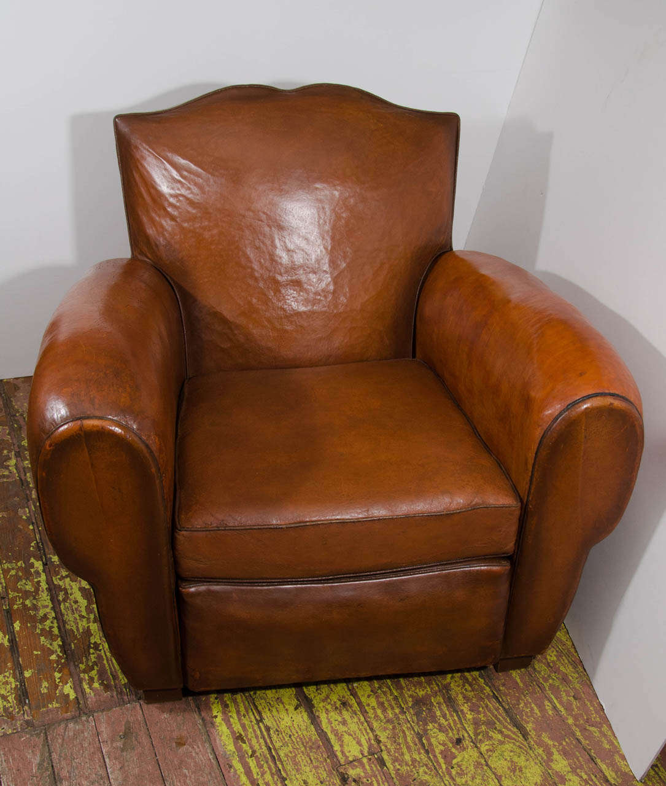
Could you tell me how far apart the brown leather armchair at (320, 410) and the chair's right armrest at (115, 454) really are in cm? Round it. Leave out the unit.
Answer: 44
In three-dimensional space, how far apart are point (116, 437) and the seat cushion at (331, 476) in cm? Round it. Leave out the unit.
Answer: 36
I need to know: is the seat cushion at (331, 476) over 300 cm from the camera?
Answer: No.
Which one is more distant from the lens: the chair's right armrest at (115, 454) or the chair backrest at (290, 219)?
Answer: chair backrest
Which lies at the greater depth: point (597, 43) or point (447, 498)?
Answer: point (597, 43)
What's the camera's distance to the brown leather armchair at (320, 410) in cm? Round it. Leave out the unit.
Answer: 207
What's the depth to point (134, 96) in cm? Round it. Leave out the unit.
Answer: 253
